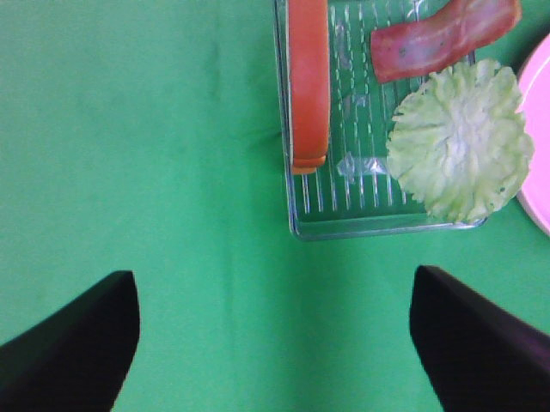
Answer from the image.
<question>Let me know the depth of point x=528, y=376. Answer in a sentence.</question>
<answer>I'd say 71 millimeters.</answer>
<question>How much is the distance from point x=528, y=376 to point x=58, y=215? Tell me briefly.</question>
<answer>Around 323 millimeters, point to point.</answer>
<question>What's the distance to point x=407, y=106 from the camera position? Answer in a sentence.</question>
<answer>Its depth is about 328 millimeters.</answer>
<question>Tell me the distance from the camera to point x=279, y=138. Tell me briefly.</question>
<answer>328 millimeters.</answer>
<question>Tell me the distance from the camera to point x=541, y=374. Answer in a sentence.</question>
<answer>It's about 68 millimeters away.</answer>
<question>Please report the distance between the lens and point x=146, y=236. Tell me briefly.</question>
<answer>Around 324 millimeters.</answer>
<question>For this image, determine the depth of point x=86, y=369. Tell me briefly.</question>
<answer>Roughly 90 millimeters from the viewpoint.</answer>
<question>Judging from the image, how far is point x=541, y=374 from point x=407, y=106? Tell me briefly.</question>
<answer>roughly 283 millimeters</answer>
